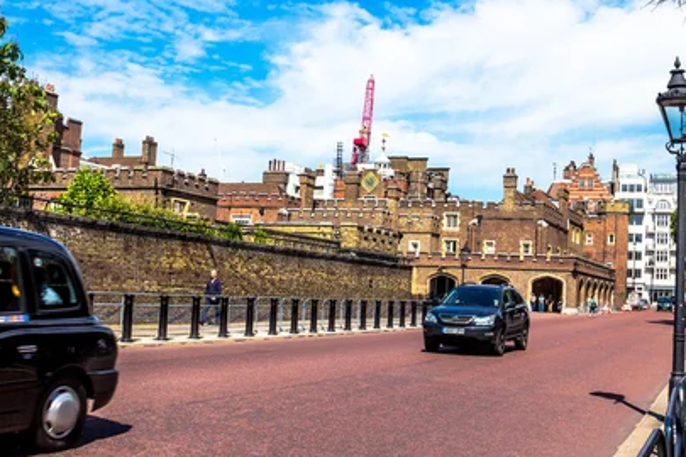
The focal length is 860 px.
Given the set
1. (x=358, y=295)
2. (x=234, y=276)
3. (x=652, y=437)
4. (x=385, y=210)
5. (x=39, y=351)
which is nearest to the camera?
(x=652, y=437)

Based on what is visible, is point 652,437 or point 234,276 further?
point 234,276

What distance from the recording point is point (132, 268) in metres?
28.4

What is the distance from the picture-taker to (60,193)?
4636 centimetres

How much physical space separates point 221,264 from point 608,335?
49.3 feet

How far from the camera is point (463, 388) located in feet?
42.9

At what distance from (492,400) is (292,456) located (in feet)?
16.6

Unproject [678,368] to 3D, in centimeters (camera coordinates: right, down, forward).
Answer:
(382, 159, 973)

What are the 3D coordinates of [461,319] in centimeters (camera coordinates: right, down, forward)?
(267, 204, 1931)

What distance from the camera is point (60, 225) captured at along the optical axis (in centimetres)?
2503

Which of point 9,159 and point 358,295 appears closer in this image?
point 9,159

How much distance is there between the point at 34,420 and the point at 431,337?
13.5 metres

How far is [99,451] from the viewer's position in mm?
7334

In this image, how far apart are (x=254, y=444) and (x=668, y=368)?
45.2 feet

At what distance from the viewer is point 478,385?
1362 cm

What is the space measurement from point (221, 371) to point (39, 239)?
22.7ft

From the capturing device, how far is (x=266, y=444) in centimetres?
793

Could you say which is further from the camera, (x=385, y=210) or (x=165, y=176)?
(x=385, y=210)

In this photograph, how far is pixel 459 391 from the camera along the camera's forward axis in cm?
1262

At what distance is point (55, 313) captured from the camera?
7.27 meters

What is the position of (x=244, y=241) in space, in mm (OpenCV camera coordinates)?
(-3972, 511, 34837)

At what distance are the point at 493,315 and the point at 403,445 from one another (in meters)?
11.3

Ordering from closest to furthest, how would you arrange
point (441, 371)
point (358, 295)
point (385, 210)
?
1. point (441, 371)
2. point (358, 295)
3. point (385, 210)
